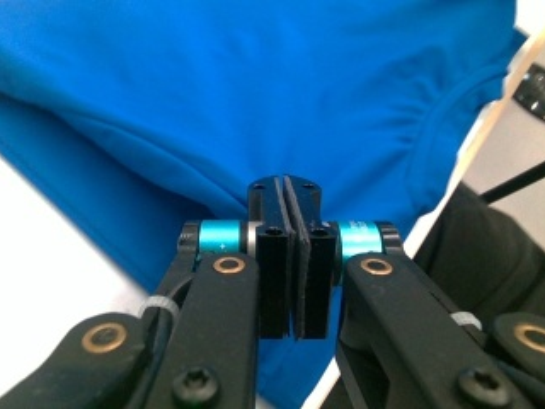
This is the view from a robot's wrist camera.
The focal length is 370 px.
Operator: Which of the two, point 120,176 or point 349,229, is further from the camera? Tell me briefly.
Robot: When point 120,176 and point 349,229 are compared by camera distance, the farther is point 120,176.
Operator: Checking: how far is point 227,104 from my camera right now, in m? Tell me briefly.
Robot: In this image, the depth of point 227,104 is roughly 0.180 m.
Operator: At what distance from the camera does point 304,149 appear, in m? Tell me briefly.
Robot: Point 304,149 sits 0.185 m from the camera.
